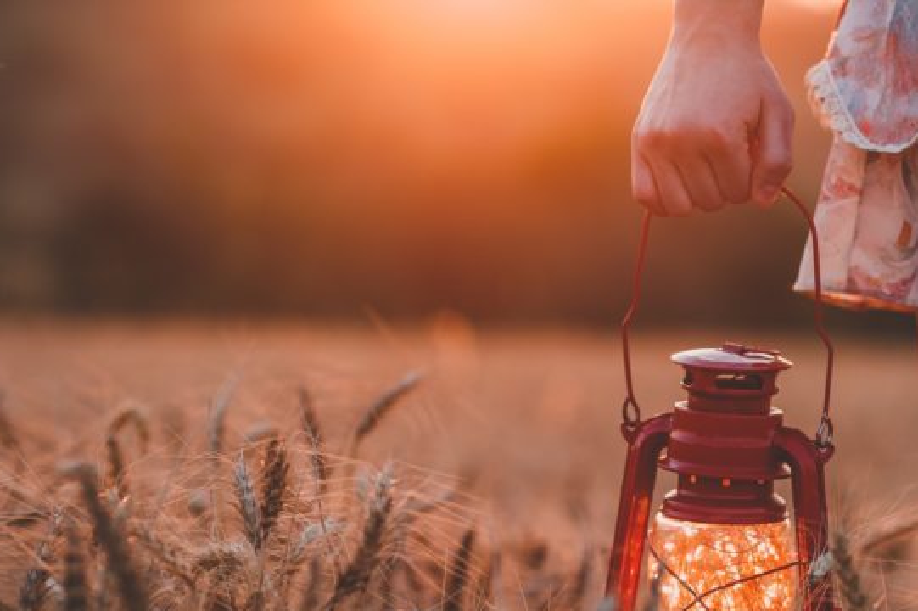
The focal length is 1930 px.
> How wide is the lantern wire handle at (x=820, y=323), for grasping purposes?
11.2 centimeters
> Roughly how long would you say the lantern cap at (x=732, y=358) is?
6.1 centimeters
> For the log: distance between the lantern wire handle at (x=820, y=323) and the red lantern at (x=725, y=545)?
12.9 centimeters
